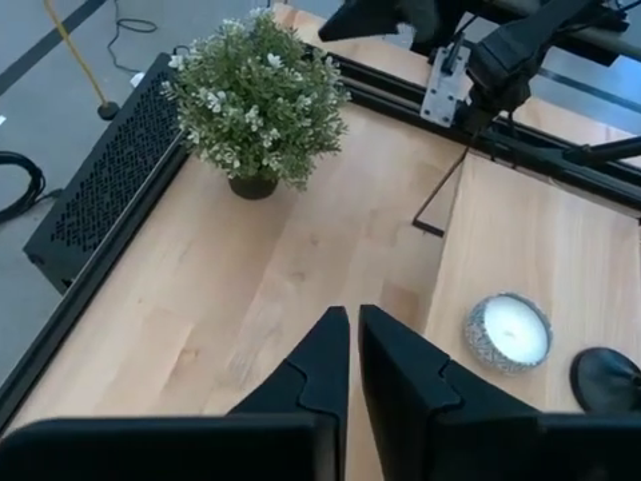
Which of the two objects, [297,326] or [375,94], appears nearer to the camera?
[297,326]

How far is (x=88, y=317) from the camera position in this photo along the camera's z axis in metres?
0.449

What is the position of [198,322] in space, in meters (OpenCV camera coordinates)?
(-0.135, 0.090, 0.470)

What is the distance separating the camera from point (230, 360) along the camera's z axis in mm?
457

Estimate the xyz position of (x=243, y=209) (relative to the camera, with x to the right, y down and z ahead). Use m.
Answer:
(-0.099, -0.040, 0.555)

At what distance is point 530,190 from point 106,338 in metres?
0.468

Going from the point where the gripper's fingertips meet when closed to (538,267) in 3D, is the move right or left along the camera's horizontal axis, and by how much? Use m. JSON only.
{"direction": "right", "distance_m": 0.196}

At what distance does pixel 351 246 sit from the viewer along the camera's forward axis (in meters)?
0.558

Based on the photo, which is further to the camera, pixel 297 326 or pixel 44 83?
pixel 44 83

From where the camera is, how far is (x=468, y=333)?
13.66 inches

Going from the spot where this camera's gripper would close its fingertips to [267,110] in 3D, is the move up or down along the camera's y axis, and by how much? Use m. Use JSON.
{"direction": "up", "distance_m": 0.143}

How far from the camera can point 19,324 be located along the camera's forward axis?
47.73 inches

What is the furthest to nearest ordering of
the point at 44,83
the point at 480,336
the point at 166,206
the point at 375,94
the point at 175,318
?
the point at 44,83 > the point at 375,94 > the point at 166,206 > the point at 175,318 > the point at 480,336

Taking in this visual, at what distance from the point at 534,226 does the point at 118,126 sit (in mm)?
851

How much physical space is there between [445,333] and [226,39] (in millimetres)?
327

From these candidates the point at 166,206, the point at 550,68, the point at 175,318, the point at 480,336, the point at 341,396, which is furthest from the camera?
the point at 550,68

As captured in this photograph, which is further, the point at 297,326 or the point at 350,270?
the point at 350,270

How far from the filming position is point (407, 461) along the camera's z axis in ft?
0.227

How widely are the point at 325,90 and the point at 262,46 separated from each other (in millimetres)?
73

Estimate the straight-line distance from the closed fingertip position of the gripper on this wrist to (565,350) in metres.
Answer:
0.336

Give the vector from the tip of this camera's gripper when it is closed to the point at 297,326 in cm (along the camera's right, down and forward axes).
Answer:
(-3.4, 7.8, 38.0)

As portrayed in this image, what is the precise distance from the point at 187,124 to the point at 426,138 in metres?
0.399

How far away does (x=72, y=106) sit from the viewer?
1650mm

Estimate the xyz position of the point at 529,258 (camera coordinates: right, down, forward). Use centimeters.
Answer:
(19.6, 1.7, 40.9)

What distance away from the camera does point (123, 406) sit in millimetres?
414

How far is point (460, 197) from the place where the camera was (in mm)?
429

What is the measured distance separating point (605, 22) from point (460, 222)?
2.263ft
